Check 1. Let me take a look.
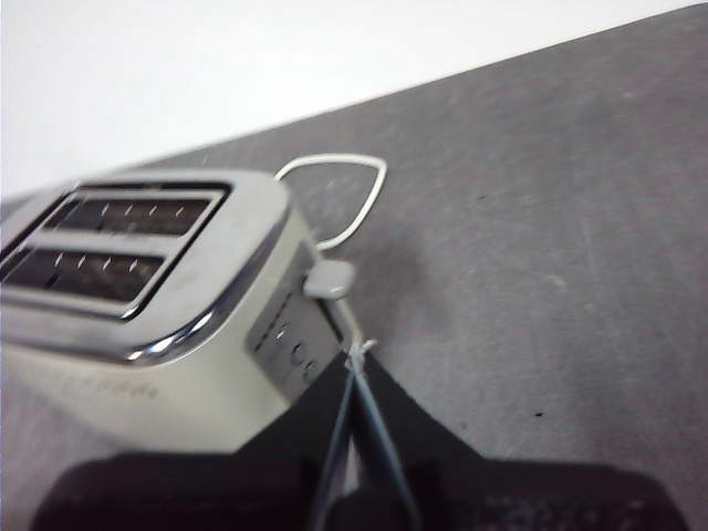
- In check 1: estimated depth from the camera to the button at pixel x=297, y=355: 31.2 centimetres
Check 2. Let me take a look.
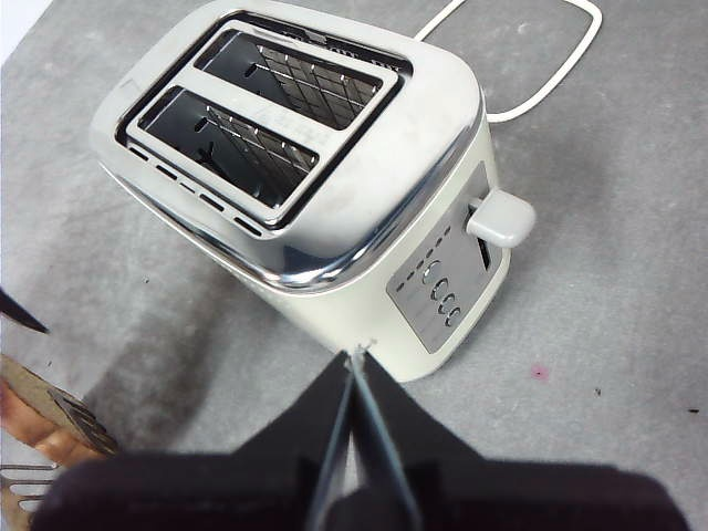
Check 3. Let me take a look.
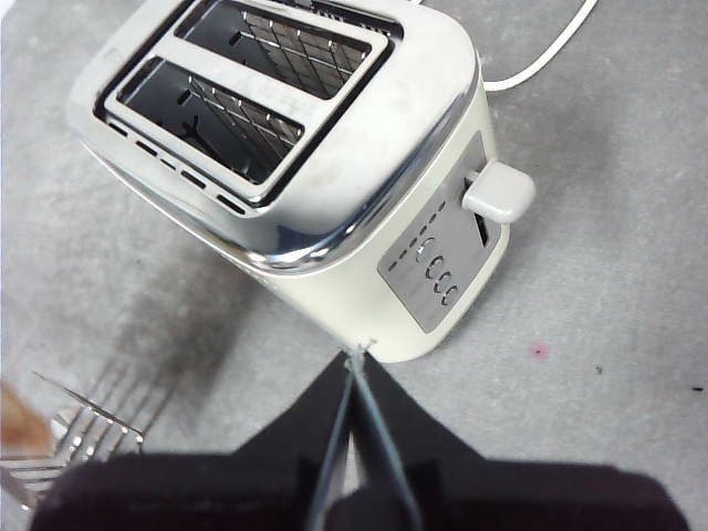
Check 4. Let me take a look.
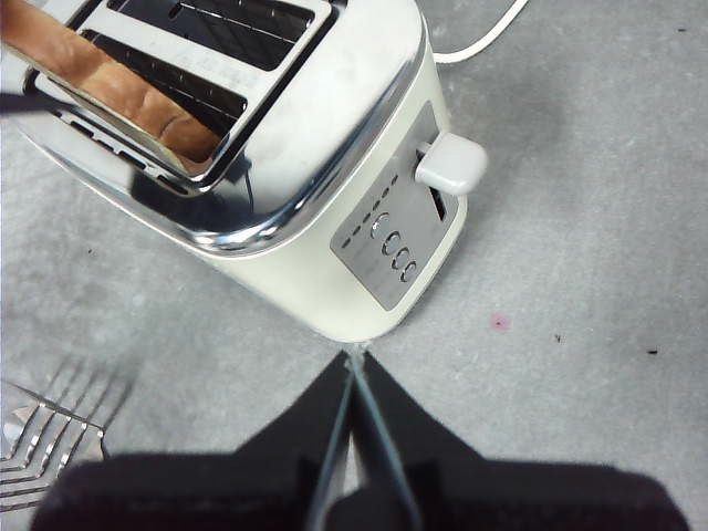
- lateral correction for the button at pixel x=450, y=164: right
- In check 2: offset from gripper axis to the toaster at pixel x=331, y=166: left 1.5 centimetres, then up 2.9 centimetres
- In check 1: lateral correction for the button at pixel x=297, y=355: left
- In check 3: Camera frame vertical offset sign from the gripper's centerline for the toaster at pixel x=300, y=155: up
